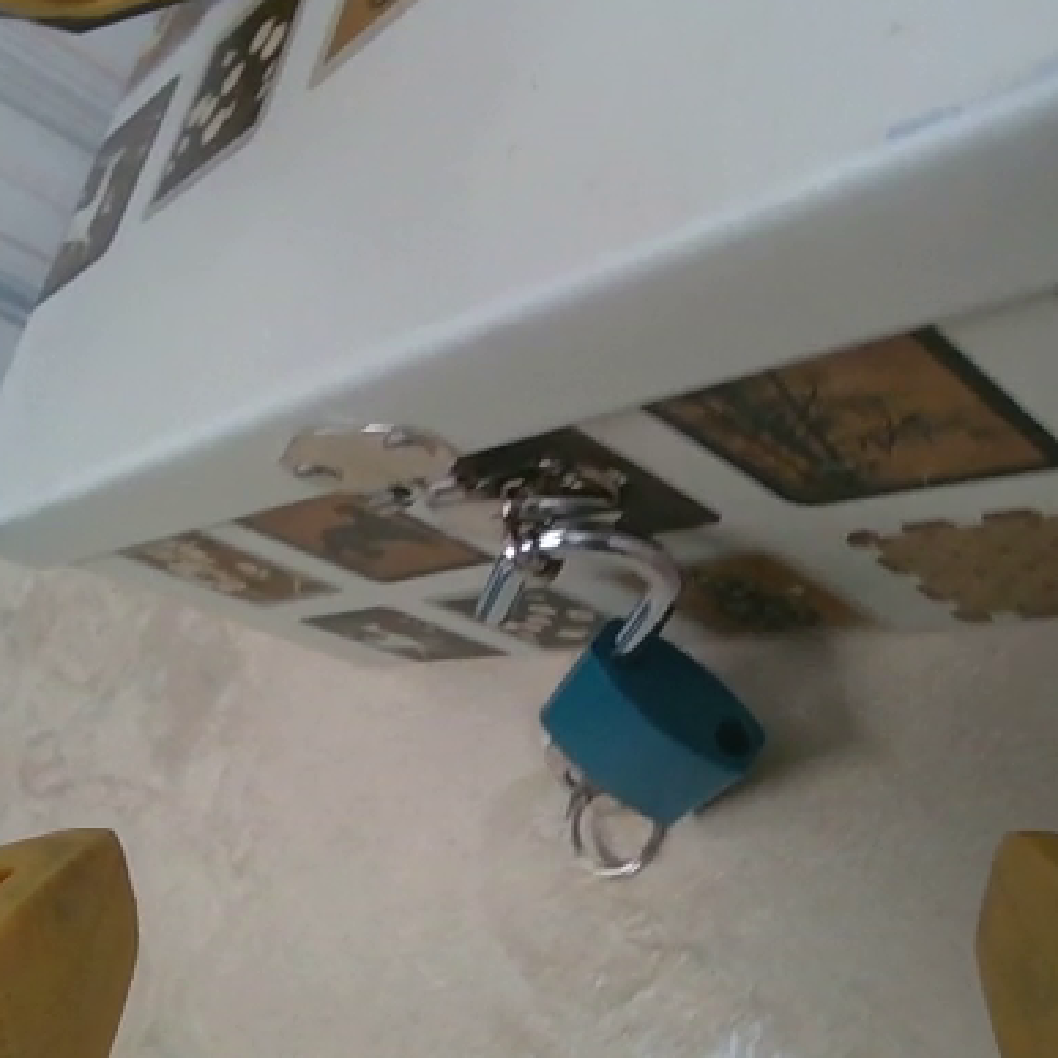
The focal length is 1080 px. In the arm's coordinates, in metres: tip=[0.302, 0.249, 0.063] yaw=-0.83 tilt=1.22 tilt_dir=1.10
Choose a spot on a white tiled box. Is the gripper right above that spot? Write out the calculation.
White tiled box: pixel (911, 91)
Spot straight below the gripper: (866, 969)
Error right in the image ~ 0.056 m
Error up in the image ~ 0.024 m
Image right, in the arm's axes = (cos(yaw), sin(yaw)) = (cos(-0.83), sin(-0.83)) = (0.675, -0.738)
Image up, in the arm's axes = (-sin(yaw), cos(yaw)) = (0.738, 0.675)
Move = error right * image right + error up * image up = 0.056 * (0.675, -0.738) + 0.024 * (0.738, 0.675) = (0.056, -0.025) m
Goal = tip + move = (0.302, 0.249) + (0.056, -0.025) = (0.358, 0.224) m
Length of the move = sqrt(0.056**2 + (-0.025)**2) = 0.061 m
Lined up (within 0.02 m)? 0.061 >= 0.02, so no
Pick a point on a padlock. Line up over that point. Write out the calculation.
Padlock: pixel (652, 725)
Spot straight below the gripper: (866, 969)
Error right in the image ~ -0.011 m
Error up in the image ~ 0.026 m
Image right, in the arm's axes = (cos(yaw), sin(yaw)) = (cos(-0.83), sin(-0.83)) = (0.675, -0.738)
Image up, in the arm's axes = (-sin(yaw), cos(yaw)) = (0.738, 0.675)
Move = error right * image right + error up * image up = -0.011 * (0.675, -0.738) + 0.026 * (0.738, 0.675) = (0.012, 0.026) m
Goal = tip + move = (0.302, 0.249) + (0.012, 0.026) = (0.314, 0.275) m
Length of the move = sqrt(0.012**2 + 0.026**2) = 0.029 m
Lined up before moving (within 0.02 m)? 0.029 >= 0.02, so no
